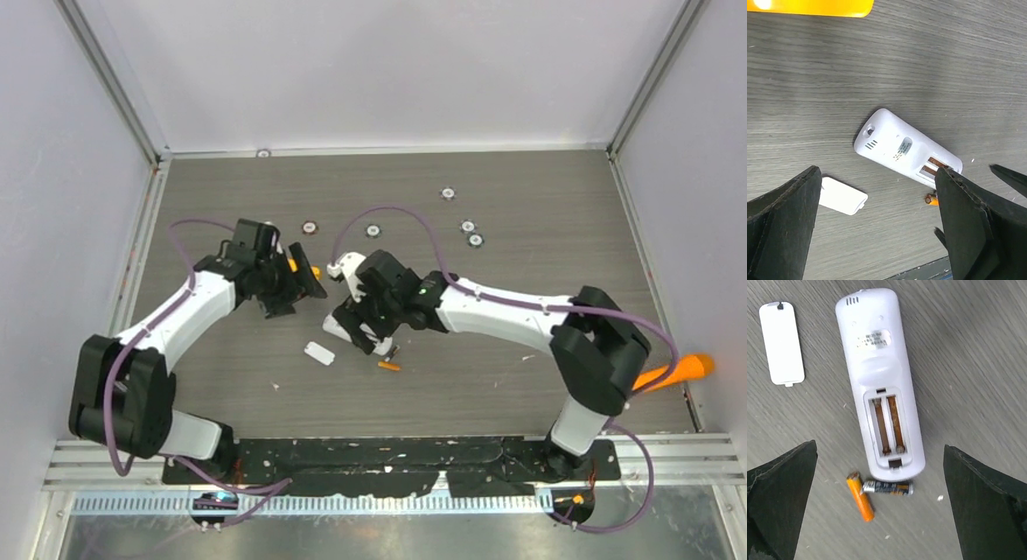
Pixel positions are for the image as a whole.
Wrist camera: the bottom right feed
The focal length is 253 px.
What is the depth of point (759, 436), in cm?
21.8
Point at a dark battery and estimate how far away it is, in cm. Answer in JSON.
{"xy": [887, 487], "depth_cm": 21.1}
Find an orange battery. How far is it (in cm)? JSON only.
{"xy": [860, 497], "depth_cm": 21.4}
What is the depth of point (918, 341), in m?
0.19
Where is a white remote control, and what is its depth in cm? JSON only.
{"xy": [880, 379], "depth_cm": 17.9}
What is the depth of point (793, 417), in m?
0.21
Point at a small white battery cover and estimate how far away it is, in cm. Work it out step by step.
Location: (781, 342)
Endpoints: (775, 302), (789, 386)
Apparent span = sqrt((789 - 775)**2 + (386 - 302)**2) = 85 px
True span ~ 6.4 cm
Depth = focal length * true span / apparent span = 253 * 6.4 / 85 = 19.0 cm
